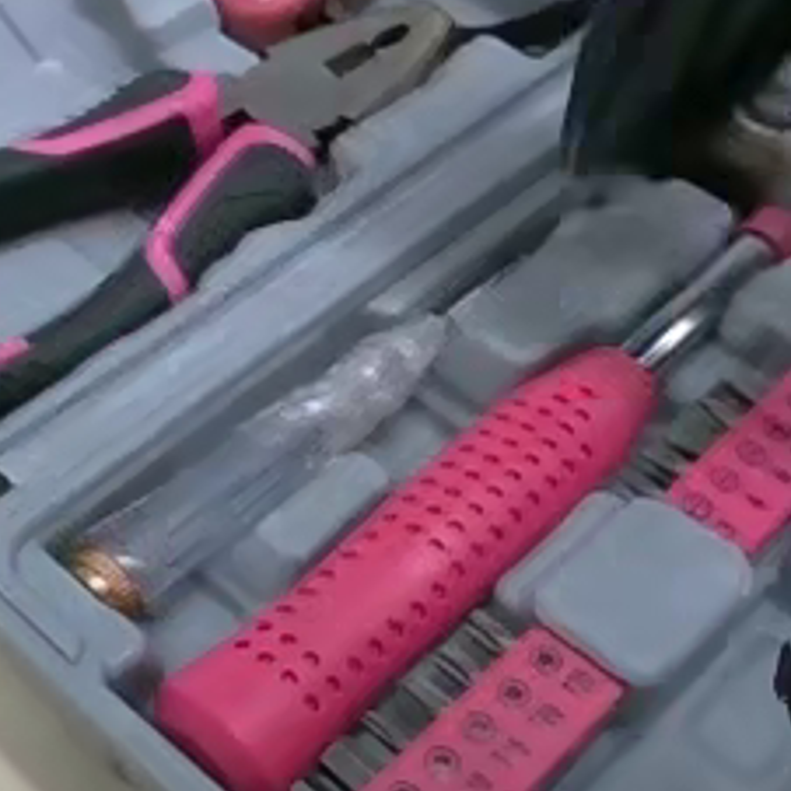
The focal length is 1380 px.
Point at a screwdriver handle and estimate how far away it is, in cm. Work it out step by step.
Position in the image: (274, 691)
Opposite edges: (373, 517), (463, 610)
Size in the image = √((463 - 373)² + (610 - 517)²) = 129 px
Physical size ≈ 1.9 cm
Distance = focal length · physical size / size in the image = 1380 · 1.9 / 129 = 20.3 cm
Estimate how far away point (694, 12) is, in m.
0.197
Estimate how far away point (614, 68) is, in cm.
20.5
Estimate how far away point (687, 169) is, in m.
0.262
